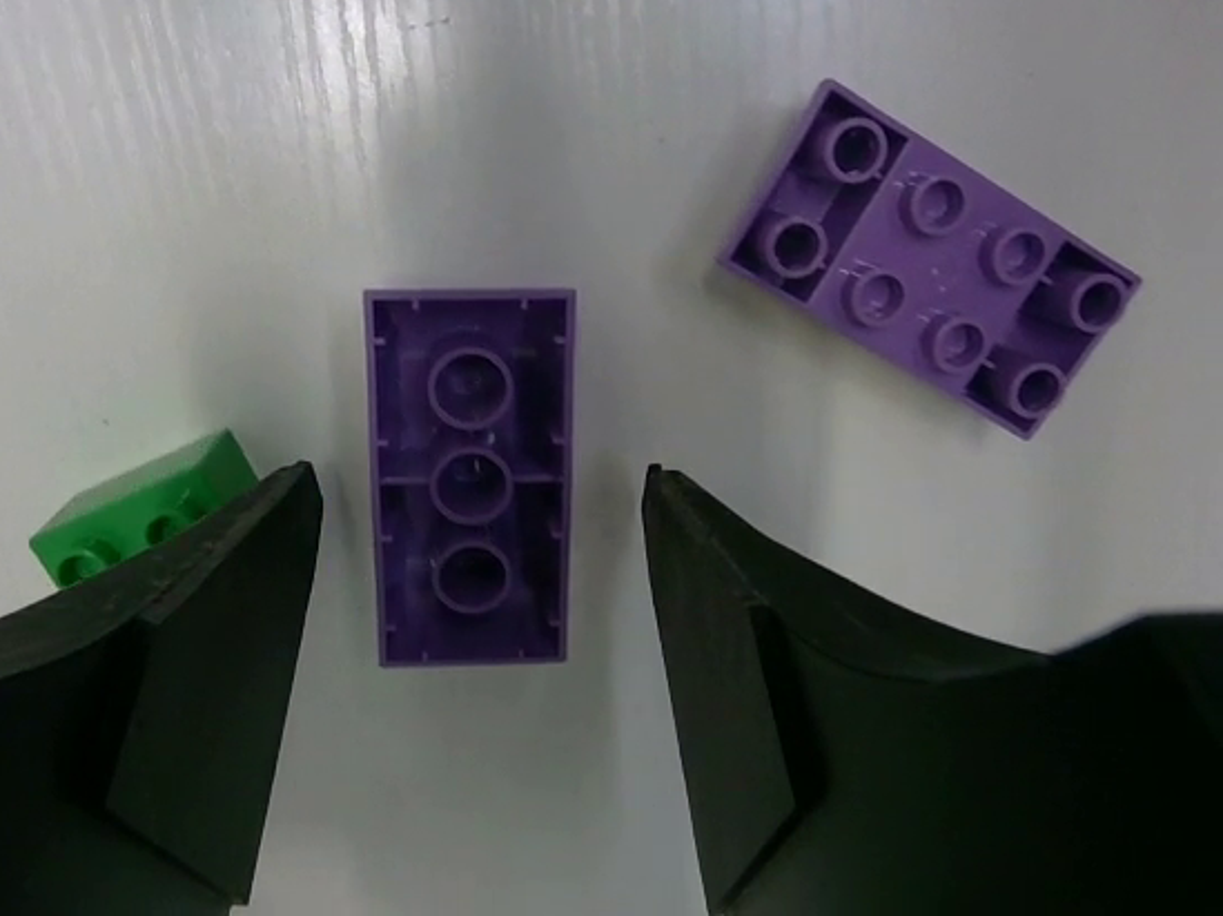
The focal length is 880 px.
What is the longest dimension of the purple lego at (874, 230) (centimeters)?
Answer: 6
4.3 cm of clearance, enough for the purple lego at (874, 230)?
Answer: Yep.
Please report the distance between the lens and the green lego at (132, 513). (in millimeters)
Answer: 139
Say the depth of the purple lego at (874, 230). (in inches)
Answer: 5
